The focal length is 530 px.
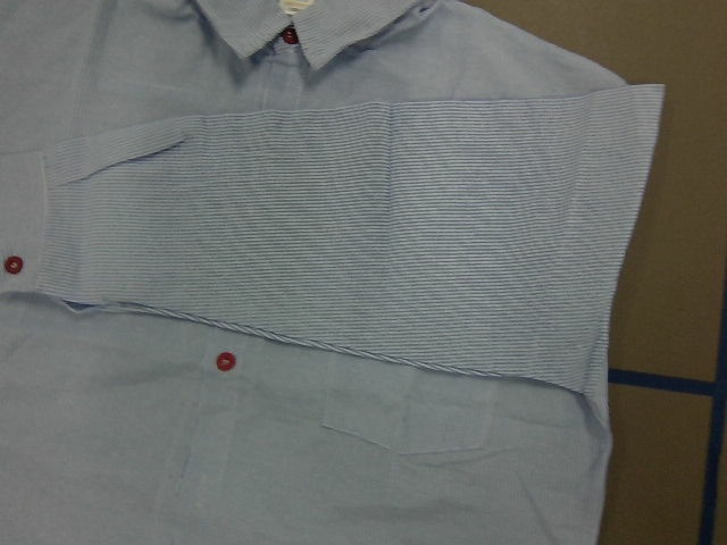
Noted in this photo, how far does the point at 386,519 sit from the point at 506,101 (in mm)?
302

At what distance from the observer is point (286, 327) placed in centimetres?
36.2

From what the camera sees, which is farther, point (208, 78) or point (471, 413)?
point (208, 78)

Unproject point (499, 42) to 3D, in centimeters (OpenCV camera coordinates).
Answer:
(9.9, -16.8, 38.7)

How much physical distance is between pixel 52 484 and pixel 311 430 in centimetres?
17.8

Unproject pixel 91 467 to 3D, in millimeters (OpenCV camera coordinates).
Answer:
(-184, 132, 353)

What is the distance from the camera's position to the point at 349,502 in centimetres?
34.5

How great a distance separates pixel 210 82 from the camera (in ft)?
1.258

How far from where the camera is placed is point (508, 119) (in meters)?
0.380

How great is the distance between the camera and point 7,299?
0.366 metres

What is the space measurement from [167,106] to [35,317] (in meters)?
0.175

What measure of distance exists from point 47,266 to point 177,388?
12.7 centimetres

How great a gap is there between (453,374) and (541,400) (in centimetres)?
6.2

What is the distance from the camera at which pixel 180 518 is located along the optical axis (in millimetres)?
350

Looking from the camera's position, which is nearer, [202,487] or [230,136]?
[202,487]

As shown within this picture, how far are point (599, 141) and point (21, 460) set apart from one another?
1.500 ft

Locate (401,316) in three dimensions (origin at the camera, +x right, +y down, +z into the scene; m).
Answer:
(0.025, 0.031, 0.362)

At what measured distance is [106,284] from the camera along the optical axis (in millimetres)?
366

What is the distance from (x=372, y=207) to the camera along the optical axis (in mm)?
371

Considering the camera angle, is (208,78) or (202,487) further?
(208,78)

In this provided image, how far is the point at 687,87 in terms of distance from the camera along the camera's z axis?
384 mm
